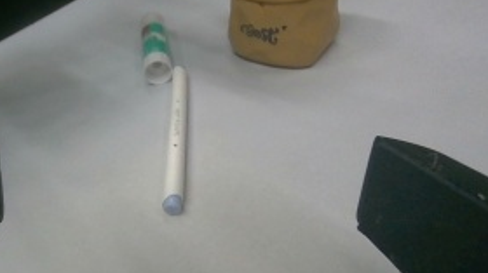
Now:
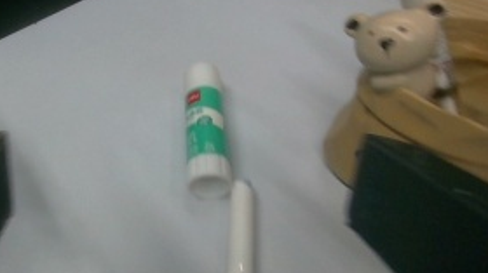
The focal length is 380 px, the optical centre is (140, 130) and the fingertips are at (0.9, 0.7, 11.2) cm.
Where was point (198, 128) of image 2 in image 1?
[148, 43]
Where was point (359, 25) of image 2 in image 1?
out of view
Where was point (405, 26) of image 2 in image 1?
out of view
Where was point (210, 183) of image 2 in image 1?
[157, 69]
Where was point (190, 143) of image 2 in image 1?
[144, 52]
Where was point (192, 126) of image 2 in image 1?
[145, 43]
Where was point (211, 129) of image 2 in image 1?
[157, 42]
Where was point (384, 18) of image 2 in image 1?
out of view
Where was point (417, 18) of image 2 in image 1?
out of view
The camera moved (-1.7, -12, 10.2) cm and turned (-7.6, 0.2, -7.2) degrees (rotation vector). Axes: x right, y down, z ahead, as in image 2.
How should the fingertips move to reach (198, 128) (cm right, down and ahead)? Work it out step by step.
In image 1: (148, 43)
Lens distortion: small
Corrected for the turn = (148, 43) rotated by (7.6, -0.2, 7.2) degrees = (161, -10)
Disparity in y = -10 − 128 = -138 px
Pixels from centre = -10 − 130 = -140 px
Depth = (focal length × move down − pixels from centre × move ahead) / disparity = (380 × (-12) − (-140) × 10.2) / (-138) = (-4560 − (-1428)) / (-138) = -3132 / (-138) = 22.7 cm
Right of the camera = (x − centre x) × depth / focal length = (198 − 140) × 22.7 / 380 = 3.5 cm
Down from the camera = (y − centre y) × depth / focal length = (128 − 130) × 22.7 / 380 = -0.1 cm
Offset = (right, down, depth) − fingertips = (3.5, -0.1, 22.7) − (0.9, 0.7, 11.2) = (2.6, -0.8, 11.5) cm
Between the fingers? no
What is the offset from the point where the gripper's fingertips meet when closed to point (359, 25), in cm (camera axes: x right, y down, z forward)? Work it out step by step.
In image 1: out of view, so can't triangulate
Depth ≈ 15.5 cm
Right of the camera = (x − centre x) × depth / focal length = (359 − 140) × 15.5 / 380 = 8.9 cm
Down from the camera = (y − centre y) × depth / focal length = (25 − 130) × 15.5 / 380 = -4.3 cm
Offset = (right, down, depth) − fingertips = (8.9, -4.3, 15.5) − (0.9, 0.7, 11.2) = (8.0, -5.0, 4.3) cm
Between the fingers? no
